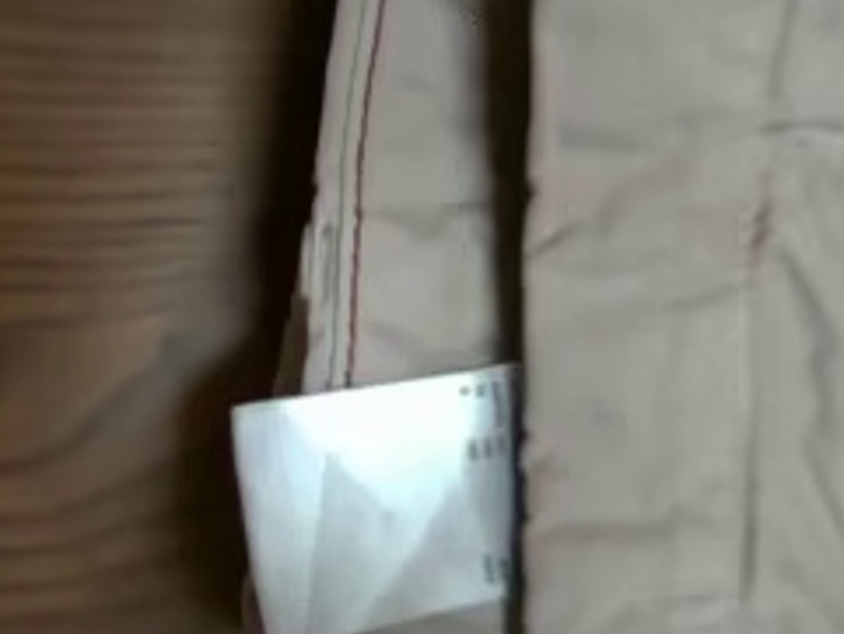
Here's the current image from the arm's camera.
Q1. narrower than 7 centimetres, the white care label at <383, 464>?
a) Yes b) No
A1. a

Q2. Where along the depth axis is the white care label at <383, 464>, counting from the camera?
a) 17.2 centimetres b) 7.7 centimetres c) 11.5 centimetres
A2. a

